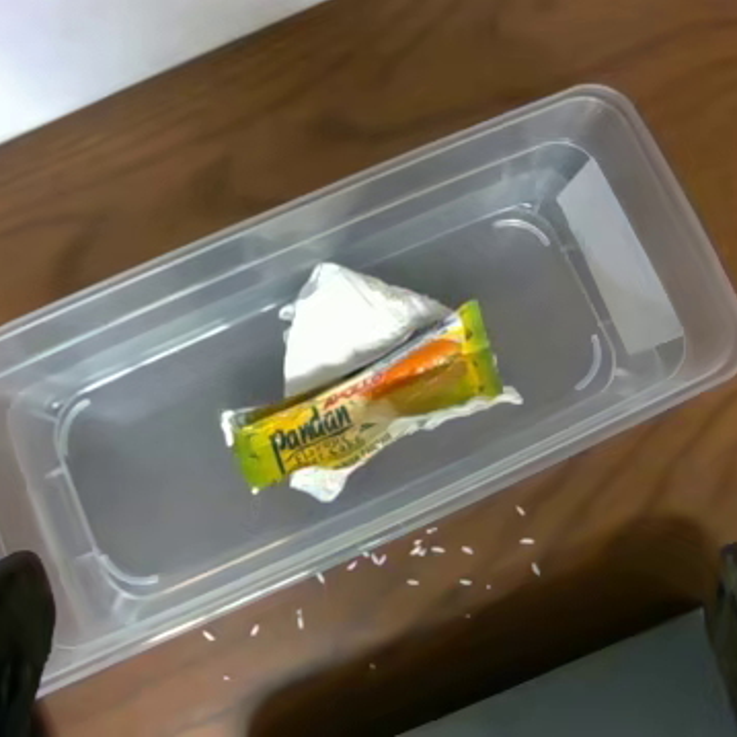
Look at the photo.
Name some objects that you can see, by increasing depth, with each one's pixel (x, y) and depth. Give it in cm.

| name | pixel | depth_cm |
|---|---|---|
| yellow candy wrapper | [341, 423] | 31.0 |
| crumpled white paper | [343, 321] | 31.2 |
| white paper sheet | [639, 306] | 33.6 |

